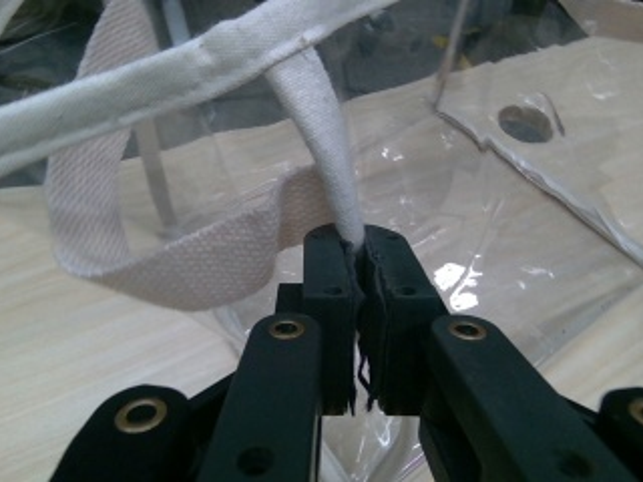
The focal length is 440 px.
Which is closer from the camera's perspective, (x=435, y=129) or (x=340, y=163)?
(x=340, y=163)

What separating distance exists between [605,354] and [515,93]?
0.24 metres

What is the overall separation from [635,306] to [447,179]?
0.14m

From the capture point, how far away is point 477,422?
57 mm

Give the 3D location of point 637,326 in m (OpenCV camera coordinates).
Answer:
(0.188, 0.051, 0.261)

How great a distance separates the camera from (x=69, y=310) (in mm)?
252

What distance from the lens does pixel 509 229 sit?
300 millimetres

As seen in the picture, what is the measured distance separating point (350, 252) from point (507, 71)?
389 mm

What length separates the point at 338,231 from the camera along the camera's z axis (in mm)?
111

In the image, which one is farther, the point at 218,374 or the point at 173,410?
the point at 218,374

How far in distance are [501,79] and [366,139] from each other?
0.520ft

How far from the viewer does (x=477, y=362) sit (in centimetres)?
6.6

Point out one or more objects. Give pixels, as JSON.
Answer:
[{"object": "woven handle strap", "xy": [103, 215]}]

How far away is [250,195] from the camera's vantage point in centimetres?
30.9

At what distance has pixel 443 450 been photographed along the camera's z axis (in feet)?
0.23

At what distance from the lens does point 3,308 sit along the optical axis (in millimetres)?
251

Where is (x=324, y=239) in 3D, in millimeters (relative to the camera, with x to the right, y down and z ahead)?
(1, 0, 106)

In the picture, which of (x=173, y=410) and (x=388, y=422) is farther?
(x=388, y=422)
